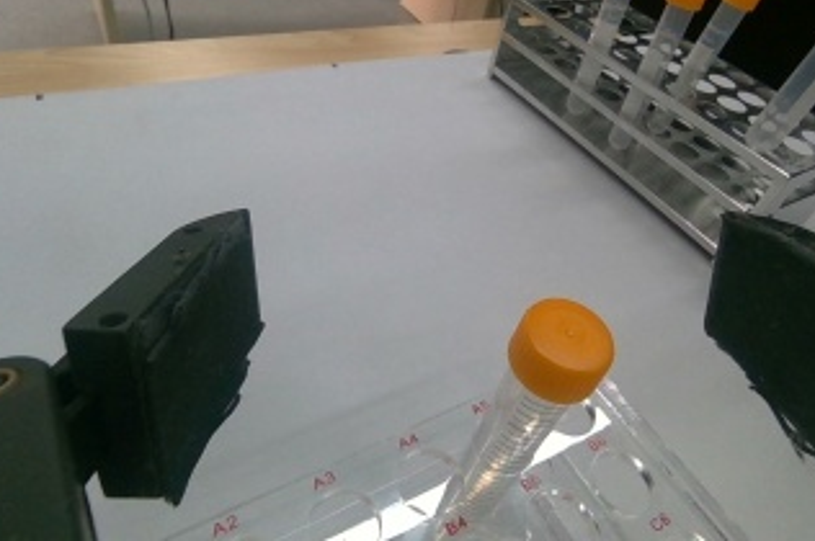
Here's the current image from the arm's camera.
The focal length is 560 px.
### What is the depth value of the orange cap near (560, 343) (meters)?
That's 0.118 m.

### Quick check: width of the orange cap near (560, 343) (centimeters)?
It measures about 2.0 cm.

